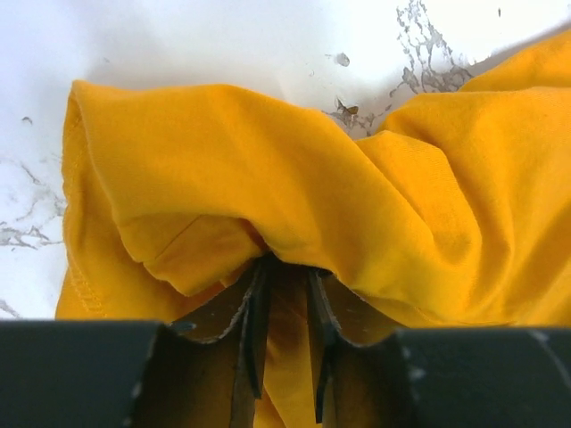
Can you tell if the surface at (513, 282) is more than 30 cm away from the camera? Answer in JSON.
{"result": false}
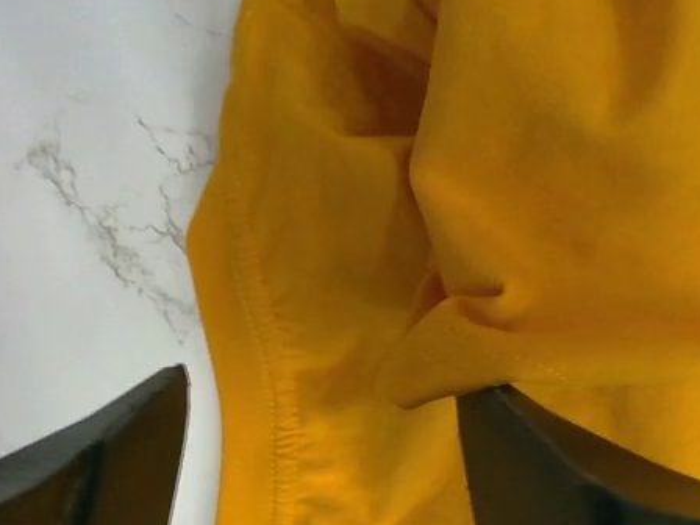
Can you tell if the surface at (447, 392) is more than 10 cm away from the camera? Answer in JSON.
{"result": true}
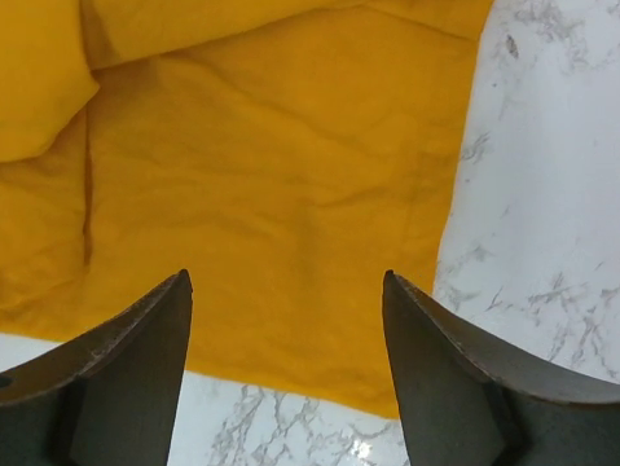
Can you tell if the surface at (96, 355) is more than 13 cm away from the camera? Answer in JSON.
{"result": false}
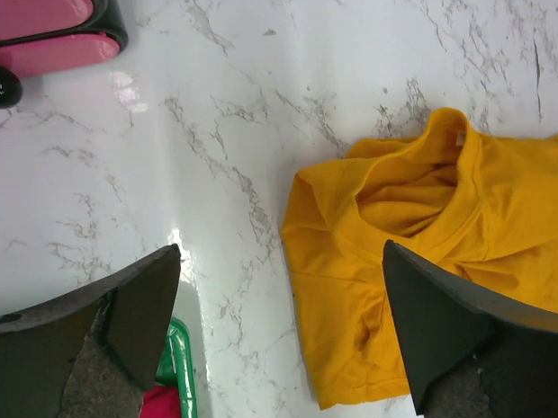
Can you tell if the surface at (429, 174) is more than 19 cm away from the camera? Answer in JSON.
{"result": true}
